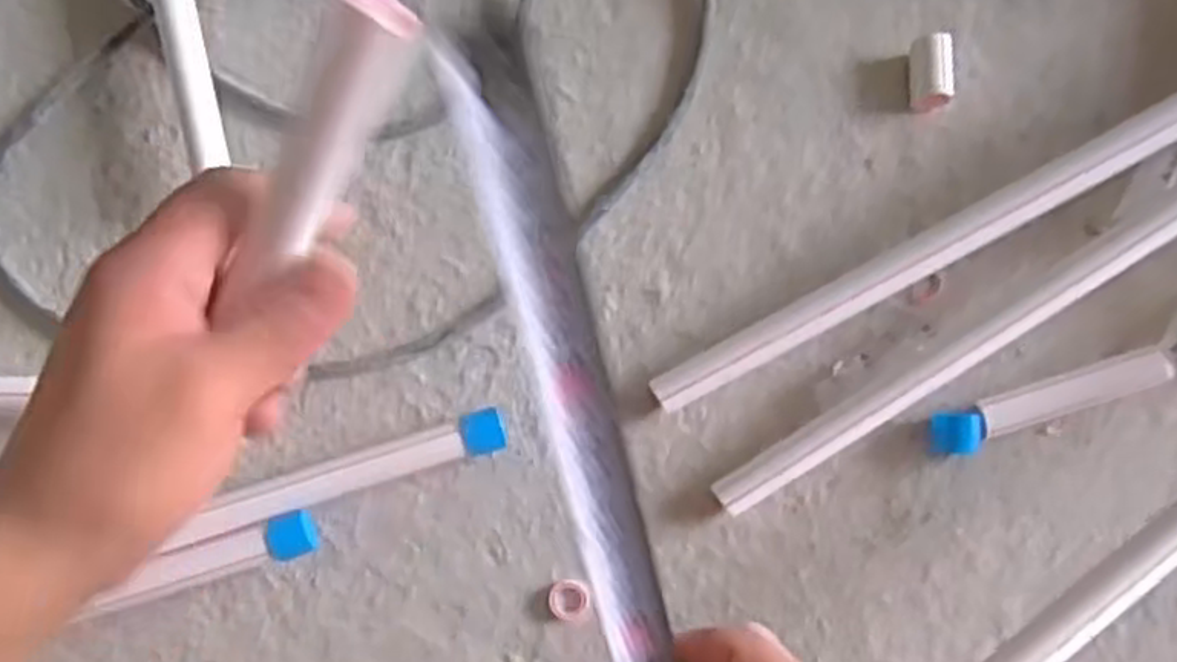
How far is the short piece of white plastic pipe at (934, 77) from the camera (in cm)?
53.9
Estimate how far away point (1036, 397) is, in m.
0.519
